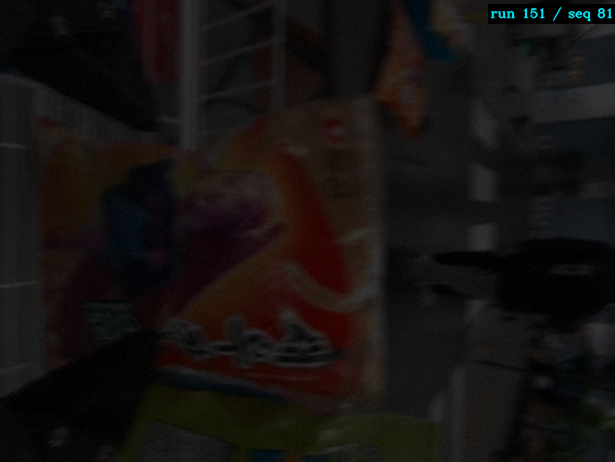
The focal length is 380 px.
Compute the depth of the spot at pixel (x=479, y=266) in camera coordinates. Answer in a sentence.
It's roughly 3.1m from the lens.
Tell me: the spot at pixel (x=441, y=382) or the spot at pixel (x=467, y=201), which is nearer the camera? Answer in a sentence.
The spot at pixel (x=441, y=382) is the nearer one.
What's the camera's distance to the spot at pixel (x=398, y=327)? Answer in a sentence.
I'd estimate 3.3m.
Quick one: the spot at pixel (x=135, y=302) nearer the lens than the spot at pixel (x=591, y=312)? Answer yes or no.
Yes
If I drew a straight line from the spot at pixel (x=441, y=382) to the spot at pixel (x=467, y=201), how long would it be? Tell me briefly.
Best guess: 2.4m.
